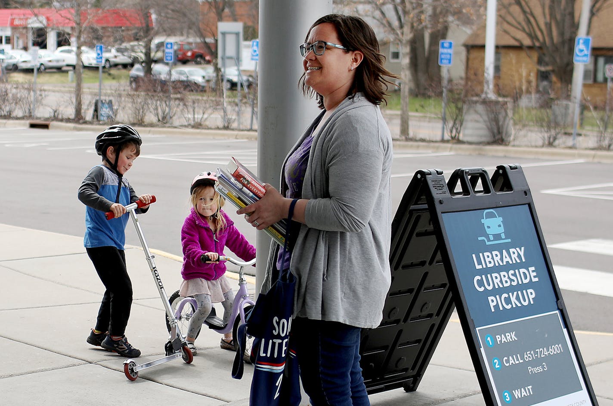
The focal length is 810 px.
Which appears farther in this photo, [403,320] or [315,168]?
[403,320]

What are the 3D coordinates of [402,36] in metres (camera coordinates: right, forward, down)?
(3.30, 27.78, -5.69)

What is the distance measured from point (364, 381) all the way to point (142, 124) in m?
24.4

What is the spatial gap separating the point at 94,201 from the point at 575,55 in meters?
19.9

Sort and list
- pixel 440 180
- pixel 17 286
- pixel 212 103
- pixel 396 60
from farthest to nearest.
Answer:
pixel 396 60
pixel 212 103
pixel 17 286
pixel 440 180

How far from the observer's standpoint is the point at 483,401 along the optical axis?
4652mm

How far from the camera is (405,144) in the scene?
22.9 metres

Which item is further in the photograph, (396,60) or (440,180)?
(396,60)

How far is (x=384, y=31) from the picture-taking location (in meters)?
35.0

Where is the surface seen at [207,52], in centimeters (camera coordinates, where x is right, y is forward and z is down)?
(-670, 5494, -1017)

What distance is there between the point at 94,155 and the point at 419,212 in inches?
645

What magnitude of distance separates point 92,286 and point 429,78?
41.8 metres

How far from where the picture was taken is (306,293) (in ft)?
10.0

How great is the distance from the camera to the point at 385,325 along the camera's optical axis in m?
4.27

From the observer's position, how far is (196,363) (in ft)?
17.2

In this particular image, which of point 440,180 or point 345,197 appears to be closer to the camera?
point 345,197

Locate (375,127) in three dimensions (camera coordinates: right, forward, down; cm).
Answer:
(26, 302, -28)

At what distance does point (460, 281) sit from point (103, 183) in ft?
8.19

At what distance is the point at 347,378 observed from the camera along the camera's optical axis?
3.14 metres

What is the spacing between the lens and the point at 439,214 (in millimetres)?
3656

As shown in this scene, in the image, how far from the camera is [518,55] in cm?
4809

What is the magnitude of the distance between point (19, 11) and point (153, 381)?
71.9m

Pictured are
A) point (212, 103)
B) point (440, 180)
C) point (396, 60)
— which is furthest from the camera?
point (396, 60)
